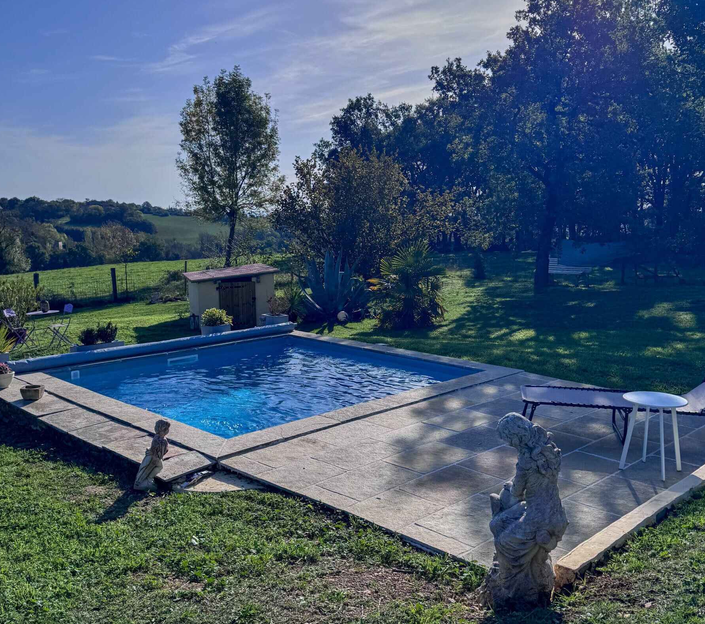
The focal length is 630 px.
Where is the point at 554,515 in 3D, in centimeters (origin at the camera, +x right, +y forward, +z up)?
(121, 376, -122)

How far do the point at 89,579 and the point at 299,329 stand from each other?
12.1m

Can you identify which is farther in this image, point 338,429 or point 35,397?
point 35,397

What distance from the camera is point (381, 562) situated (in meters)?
4.52

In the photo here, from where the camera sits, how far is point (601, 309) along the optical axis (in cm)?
1799

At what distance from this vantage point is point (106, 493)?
600 cm

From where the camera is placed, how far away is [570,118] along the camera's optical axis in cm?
2113

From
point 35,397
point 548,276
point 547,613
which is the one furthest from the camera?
point 548,276

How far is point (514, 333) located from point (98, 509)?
37.1ft

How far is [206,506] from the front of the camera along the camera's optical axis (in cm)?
554

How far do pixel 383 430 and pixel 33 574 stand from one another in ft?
13.6

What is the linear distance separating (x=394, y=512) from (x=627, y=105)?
65.2 feet

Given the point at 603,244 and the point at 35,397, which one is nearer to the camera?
the point at 35,397

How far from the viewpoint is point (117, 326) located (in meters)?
16.8

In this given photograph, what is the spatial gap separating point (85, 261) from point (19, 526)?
101 feet

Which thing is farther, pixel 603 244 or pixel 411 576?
pixel 603 244

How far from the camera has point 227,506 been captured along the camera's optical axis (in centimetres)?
551

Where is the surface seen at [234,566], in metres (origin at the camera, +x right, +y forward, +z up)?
(-0.84, 4.45, -1.80)

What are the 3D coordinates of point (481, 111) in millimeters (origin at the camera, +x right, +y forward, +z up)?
(4554, 22134, 7062)

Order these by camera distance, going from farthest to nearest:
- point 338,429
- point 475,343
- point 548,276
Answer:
1. point 548,276
2. point 475,343
3. point 338,429

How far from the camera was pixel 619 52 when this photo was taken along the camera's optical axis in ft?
67.0

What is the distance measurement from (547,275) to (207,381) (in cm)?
1561

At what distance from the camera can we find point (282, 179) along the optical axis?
2594 centimetres
